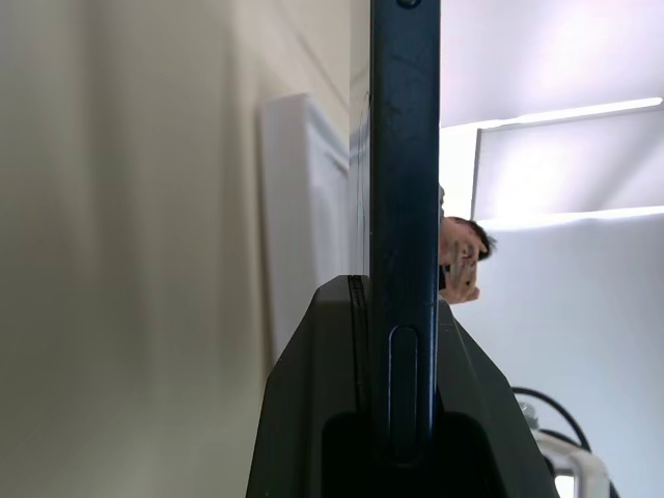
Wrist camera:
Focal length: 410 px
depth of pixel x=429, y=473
0.059 m

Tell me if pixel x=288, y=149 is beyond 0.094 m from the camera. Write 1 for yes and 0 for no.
1

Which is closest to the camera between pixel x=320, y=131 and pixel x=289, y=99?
pixel x=289, y=99

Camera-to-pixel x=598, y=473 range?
0.186 m

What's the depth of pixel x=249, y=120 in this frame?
0.170 m

